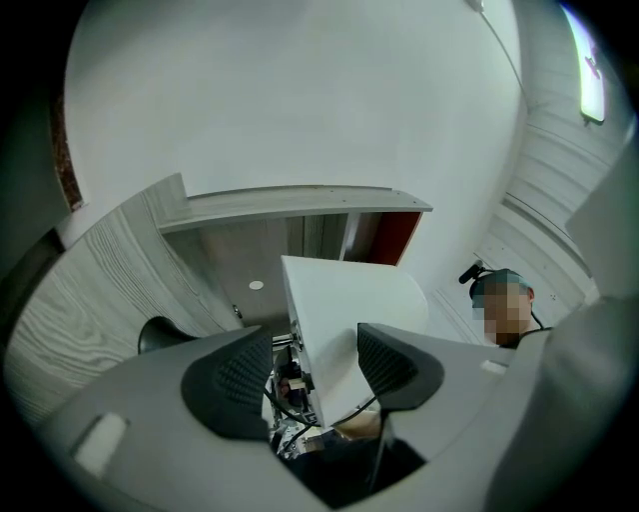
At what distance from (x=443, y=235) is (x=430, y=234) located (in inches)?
6.20

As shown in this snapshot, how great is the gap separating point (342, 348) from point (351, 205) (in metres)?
0.240

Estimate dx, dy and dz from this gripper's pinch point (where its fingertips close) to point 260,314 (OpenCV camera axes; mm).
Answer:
(-266, 210, 493)

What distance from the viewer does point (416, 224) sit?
1.158ft

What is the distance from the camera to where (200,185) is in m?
0.258

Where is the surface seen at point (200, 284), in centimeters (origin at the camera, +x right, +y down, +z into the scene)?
(-28.5, 7.4, 30.1)

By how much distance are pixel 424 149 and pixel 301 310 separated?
1.897 feet

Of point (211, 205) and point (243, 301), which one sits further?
point (243, 301)

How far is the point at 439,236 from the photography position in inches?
28.16

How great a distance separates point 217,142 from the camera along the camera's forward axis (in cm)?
22.4

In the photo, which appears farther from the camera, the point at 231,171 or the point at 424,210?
the point at 424,210

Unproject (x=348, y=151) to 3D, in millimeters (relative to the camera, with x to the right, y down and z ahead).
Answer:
(71, -249, 322)

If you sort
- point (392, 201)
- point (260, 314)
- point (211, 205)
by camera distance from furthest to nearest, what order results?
point (260, 314) > point (392, 201) > point (211, 205)

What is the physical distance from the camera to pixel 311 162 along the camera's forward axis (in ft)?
1.031

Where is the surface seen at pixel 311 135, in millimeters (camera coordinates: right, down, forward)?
(-19, -256, 278)

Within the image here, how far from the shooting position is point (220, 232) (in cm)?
34.0

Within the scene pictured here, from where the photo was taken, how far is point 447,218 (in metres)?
0.640

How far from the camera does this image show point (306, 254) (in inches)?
18.36

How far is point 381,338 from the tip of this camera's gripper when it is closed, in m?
0.051

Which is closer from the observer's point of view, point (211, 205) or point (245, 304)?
point (211, 205)

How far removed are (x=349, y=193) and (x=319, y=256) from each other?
220mm

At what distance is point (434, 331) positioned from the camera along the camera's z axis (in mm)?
1723

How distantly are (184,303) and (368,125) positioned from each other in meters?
0.561

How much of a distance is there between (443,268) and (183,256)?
1.546 meters

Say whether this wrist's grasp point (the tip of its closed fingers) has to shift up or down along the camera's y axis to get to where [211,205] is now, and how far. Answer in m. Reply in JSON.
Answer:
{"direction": "up", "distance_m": 0.142}

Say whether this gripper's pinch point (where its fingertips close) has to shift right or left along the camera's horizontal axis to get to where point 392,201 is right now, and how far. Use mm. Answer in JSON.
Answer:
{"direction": "right", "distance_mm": 167}

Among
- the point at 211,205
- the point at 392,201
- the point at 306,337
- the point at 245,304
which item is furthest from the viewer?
the point at 245,304
